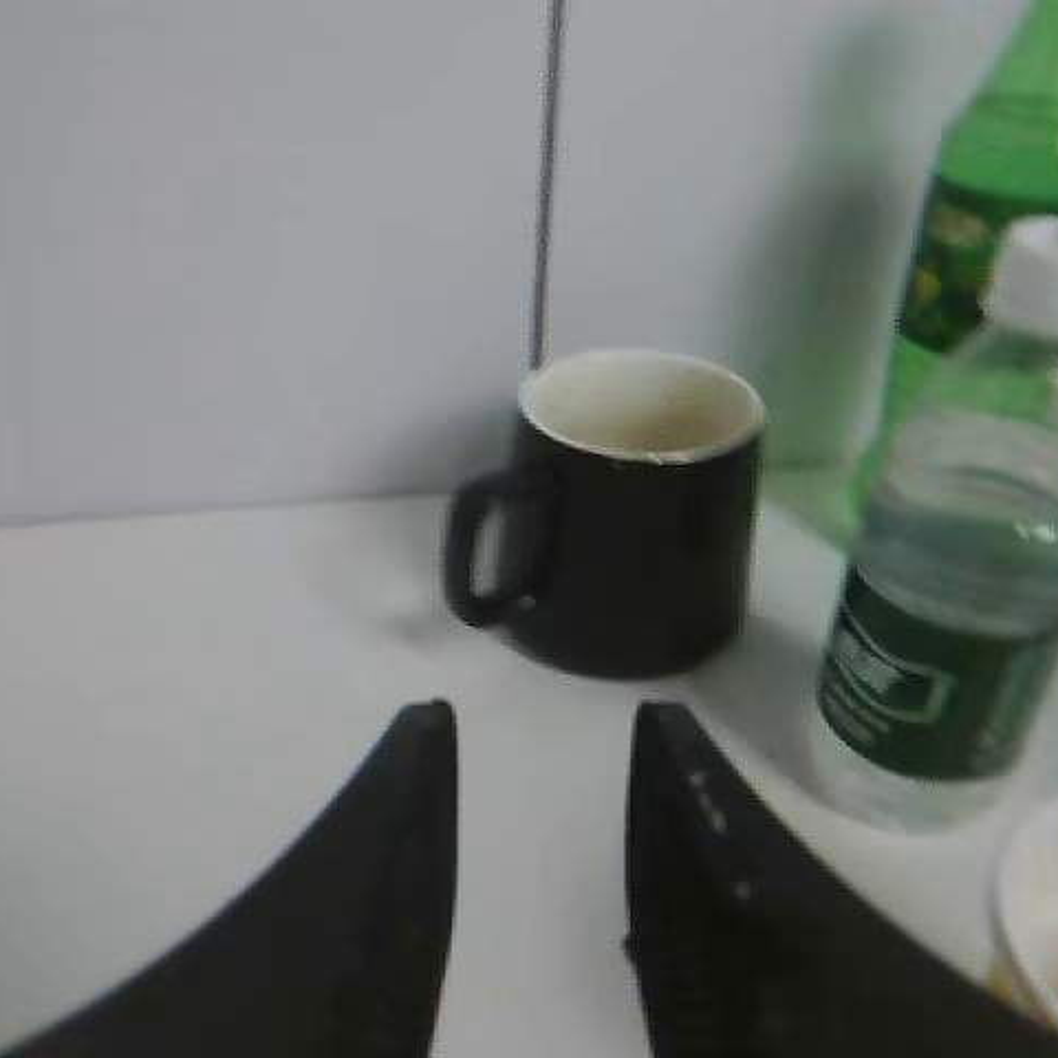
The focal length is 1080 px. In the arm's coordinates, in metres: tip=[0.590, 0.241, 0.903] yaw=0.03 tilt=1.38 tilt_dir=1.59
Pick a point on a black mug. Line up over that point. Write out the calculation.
Black mug: pixel (629, 519)
Where the gripper would land: below the picture
Offset right in the picture ~ 0.035 m
Offset up in the picture ~ 0.192 m
Picture right, in the arm's axes = (cos(yaw), sin(yaw)) = (cos(0.03), sin(0.03)) = (1.000, 0.030)
Picture up, in the arm's axes = (-sin(yaw), cos(yaw)) = (-0.030, 1.000)
Move = offset right * picture right + offset up * picture up = 0.035 * (1.000, 0.030) + 0.192 * (-0.030, 1.000) = (0.029, 0.193) m
Target = tip + move = (0.590, 0.241) + (0.029, 0.193) = (0.619, 0.434) m
Length of the move = sqrt(0.029**2 + 0.193**2) = 0.195 m
Lined up already (within 0.02 m)? 0.195 >= 0.02, so no
